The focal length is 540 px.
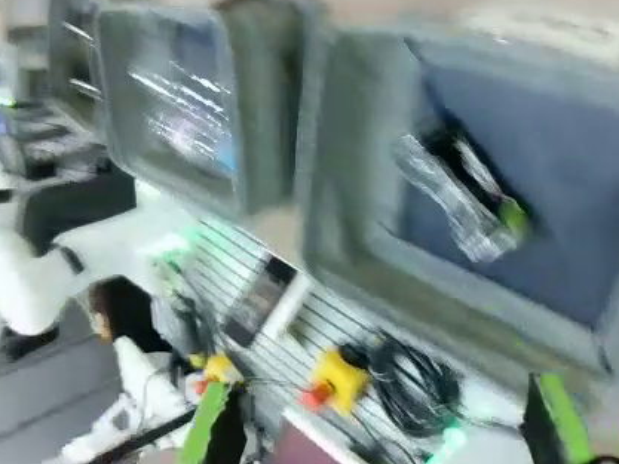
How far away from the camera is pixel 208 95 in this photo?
0.625 meters

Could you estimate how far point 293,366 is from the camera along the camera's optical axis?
90.9cm

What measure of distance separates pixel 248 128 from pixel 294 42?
0.099m

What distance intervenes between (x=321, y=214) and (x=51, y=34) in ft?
2.398

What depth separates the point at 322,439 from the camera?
0.818 metres

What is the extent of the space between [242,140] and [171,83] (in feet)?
0.873

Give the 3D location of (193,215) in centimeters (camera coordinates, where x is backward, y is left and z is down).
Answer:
(-103.2, 22.8, -3.2)

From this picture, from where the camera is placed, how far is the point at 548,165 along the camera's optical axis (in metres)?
0.346

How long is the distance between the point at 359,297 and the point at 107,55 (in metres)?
0.446

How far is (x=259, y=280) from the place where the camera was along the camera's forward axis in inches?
33.02

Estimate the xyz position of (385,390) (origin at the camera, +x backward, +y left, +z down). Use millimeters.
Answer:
(-725, -104, 224)

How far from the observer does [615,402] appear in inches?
11.09

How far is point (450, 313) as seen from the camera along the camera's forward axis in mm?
409

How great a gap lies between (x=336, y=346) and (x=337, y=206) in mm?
370

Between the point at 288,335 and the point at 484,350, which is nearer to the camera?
the point at 484,350

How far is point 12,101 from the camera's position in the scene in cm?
199.5

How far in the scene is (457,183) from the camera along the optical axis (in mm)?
368

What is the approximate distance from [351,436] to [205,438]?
78.6 centimetres

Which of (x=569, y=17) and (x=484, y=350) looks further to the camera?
(x=484, y=350)

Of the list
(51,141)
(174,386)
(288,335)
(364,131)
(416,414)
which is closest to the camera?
(364,131)

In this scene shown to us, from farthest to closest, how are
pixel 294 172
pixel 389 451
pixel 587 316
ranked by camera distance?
pixel 389 451
pixel 294 172
pixel 587 316

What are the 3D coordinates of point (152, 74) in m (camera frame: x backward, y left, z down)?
(-0.670, 0.212, -0.207)

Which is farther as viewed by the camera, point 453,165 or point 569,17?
point 453,165
